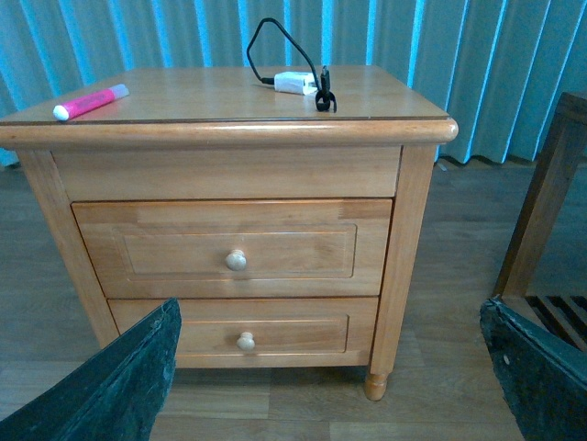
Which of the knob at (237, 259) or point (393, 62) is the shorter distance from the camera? The knob at (237, 259).
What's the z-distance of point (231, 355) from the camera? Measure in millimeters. 562 mm.
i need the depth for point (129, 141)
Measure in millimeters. 368 mm.
